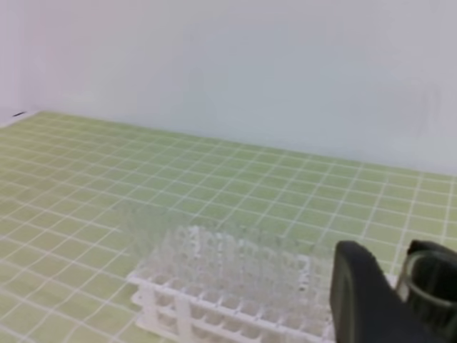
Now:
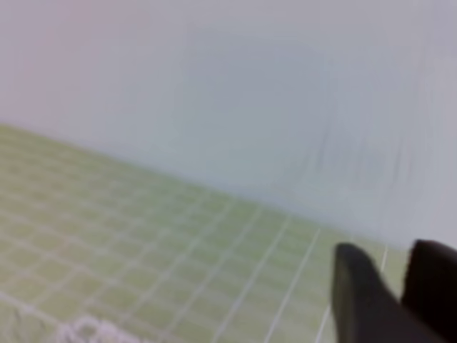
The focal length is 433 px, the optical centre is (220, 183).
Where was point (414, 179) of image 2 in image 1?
[441, 111]
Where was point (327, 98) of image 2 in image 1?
[356, 52]
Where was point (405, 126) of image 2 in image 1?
[427, 65]
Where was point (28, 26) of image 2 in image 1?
[101, 31]
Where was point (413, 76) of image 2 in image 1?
[428, 22]
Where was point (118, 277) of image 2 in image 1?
[201, 215]
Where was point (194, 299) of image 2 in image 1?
[261, 224]
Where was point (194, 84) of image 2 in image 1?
[242, 58]
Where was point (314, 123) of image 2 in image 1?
[348, 75]
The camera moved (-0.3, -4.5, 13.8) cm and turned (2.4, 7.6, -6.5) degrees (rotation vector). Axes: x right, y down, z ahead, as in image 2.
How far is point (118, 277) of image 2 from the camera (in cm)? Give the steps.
Same point in image 1: (201, 215)
Lens distortion: small
Corrected for the turn = (201, 215) rotated by (-2.4, -7.6, 6.5) degrees = (138, 228)
Parallax in y = 228 − 277 = -49 px
Pixels from centre = 228 − 183 = 45 px
Depth = (focal length × move down − pixels from centre × move ahead) ÷ parallax = (433 × (-4.5) − 45 × 13.8) ÷ (-49) = (-1948.5 − 621) ÷ (-49) = -2569.5 ÷ (-49) = 52.4 cm
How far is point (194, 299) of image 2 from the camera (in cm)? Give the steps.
Same point in image 1: (261, 224)
Lens distortion: small
Corrected for the turn = (261, 224) rotated by (-2.4, -7.6, 6.5) degrees = (198, 243)
Parallax in y = 243 − 299 = -56 px
Pixels from centre = 243 − 183 = 60 px
Depth = (focal length × move down − pixels from centre × move ahead) ÷ parallax = (433 × (-4.5) − 60 × 13.8) ÷ (-56) = (-1948.5 − 828) ÷ (-56) = -2776.5 ÷ (-56) = 49.6 cm
